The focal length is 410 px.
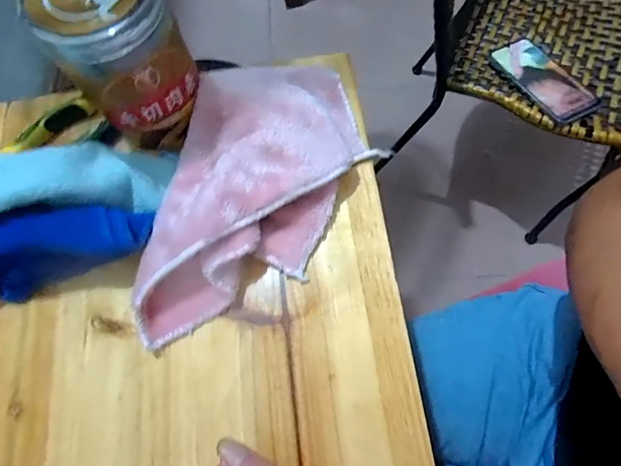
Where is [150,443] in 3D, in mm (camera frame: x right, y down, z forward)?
(-109, 143, 279)

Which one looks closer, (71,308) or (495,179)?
(71,308)

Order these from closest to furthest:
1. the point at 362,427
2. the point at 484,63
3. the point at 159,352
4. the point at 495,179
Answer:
1. the point at 362,427
2. the point at 159,352
3. the point at 484,63
4. the point at 495,179

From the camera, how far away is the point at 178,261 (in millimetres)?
275

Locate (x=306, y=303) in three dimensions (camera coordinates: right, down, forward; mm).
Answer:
(-3, 52, 304)

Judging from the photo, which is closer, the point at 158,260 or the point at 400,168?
the point at 158,260

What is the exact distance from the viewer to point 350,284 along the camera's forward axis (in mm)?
306

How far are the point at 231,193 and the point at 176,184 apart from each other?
5.0cm

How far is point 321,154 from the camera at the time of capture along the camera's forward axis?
307 millimetres

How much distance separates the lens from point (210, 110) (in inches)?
12.74

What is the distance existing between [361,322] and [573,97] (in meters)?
0.528

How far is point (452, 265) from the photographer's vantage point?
85.0 centimetres

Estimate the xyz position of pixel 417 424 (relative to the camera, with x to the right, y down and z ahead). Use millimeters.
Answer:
(73, 130, 279)

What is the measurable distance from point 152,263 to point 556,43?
2.325 feet

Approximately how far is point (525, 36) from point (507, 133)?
0.872ft

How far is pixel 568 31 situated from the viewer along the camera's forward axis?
0.666 meters

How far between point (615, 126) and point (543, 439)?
18.06 inches

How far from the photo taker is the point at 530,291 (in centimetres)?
45.4

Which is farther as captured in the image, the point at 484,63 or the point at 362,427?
the point at 484,63

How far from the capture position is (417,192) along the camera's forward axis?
0.930m

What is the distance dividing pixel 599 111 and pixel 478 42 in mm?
217

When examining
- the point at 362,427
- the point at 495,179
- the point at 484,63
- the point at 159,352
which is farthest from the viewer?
the point at 495,179

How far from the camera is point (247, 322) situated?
0.302 metres
